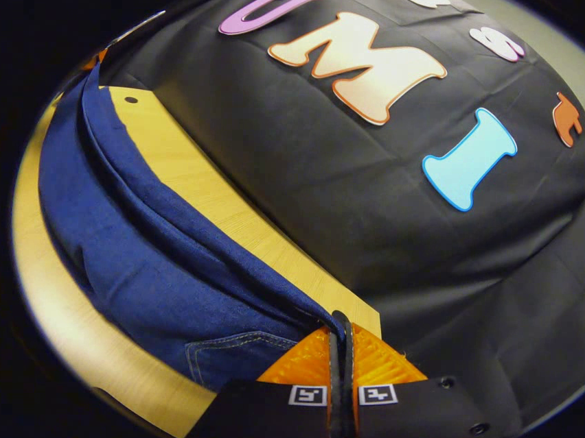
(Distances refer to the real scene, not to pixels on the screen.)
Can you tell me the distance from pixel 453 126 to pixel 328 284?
503 millimetres

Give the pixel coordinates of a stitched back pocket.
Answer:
(232, 349)

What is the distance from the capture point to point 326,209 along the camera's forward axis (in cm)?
46.4

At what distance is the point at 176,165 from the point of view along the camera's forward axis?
1.472ft

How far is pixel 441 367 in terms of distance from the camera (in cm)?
41.8

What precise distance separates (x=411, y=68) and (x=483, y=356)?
89.2 cm

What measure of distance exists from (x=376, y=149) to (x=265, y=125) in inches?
9.63

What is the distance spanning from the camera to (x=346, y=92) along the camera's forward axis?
14.12 inches

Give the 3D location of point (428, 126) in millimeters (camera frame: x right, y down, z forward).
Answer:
(251, -213, 330)

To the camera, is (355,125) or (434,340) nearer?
(355,125)

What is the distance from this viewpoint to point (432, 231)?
0.408 meters

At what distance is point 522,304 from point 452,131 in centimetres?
61.1

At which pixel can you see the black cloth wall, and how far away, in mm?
(383,202), 411 mm

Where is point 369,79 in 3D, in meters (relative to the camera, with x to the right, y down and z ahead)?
(0.133, -0.324, 0.338)

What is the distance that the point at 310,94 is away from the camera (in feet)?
1.249

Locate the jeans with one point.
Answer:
(129, 263)

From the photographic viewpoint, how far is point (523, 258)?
1.231 ft

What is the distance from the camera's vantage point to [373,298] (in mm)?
558

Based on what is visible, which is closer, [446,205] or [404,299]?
[446,205]

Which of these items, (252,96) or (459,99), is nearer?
(459,99)
